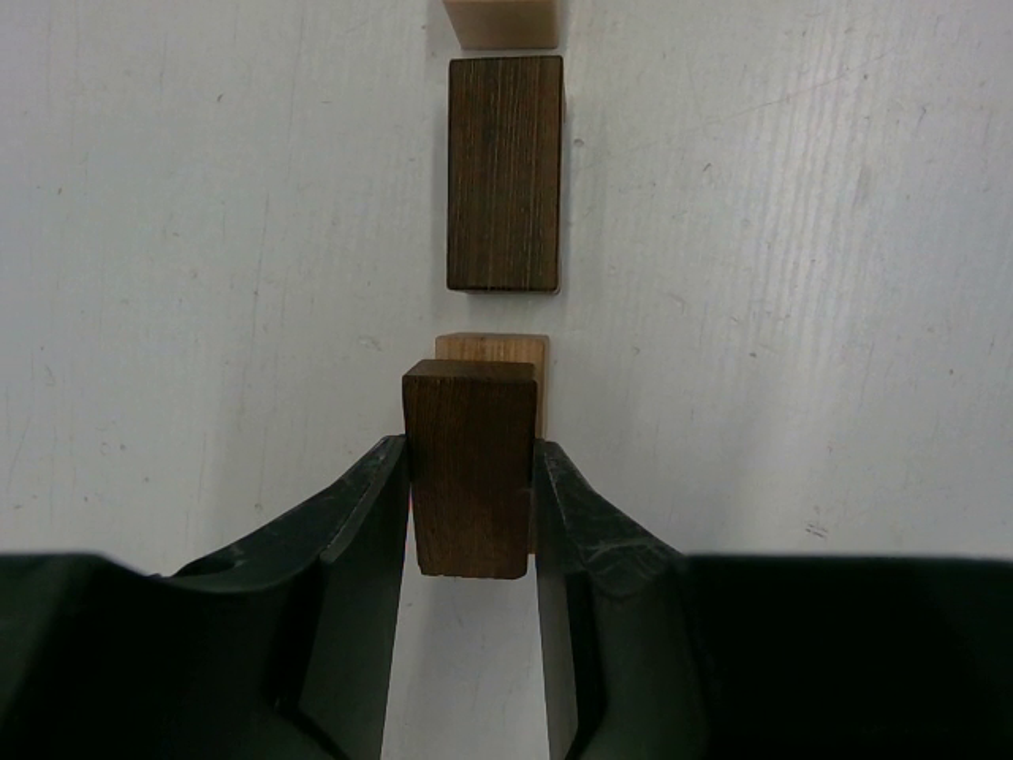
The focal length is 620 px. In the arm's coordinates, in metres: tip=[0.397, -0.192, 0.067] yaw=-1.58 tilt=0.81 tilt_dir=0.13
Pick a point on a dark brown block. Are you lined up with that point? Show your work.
Dark brown block: pixel (504, 98)
Spot straight below the gripper: (472, 455)
Error right in the picture ~ 0.005 m
Error up in the picture ~ 0.090 m
Picture right, in the arm's axes = (cos(yaw), sin(yaw)) = (cos(-1.58), sin(-1.58)) = (-0.009, -1.000)
Picture up, in the arm's axes = (-sin(yaw), cos(yaw)) = (1.000, -0.009)
Move = error right * picture right + error up * picture up = 0.005 * (-0.009, -1.000) + 0.090 * (1.000, -0.009) = (0.090, -0.006) m
Target = tip + move = (0.397, -0.192) + (0.090, -0.006) = (0.487, -0.198) m
Distance to move = sqrt(0.090**2 + (-0.006)**2) = 0.090 m
Lined up (within 0.02 m)? 0.090 >= 0.02, so no
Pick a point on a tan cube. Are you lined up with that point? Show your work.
Tan cube: pixel (486, 24)
Spot straight below the gripper: (472, 455)
Error right in the picture ~ -0.001 m
Error up in the picture ~ 0.114 m
Picture right, in the arm's axes = (cos(yaw), sin(yaw)) = (cos(-1.58), sin(-1.58)) = (-0.009, -1.000)
Picture up, in the arm's axes = (-sin(yaw), cos(yaw)) = (1.000, -0.009)
Move = error right * picture right + error up * picture up = -0.001 * (-0.009, -1.000) + 0.114 * (1.000, -0.009) = (0.114, 0.000) m
Target = tip + move = (0.397, -0.192) + (0.114, 0.000) = (0.511, -0.192) m
Distance to move = sqrt(0.114**2 + 0.000**2) = 0.114 m
Lined up (within 0.02 m)? 0.114 >= 0.02, so no
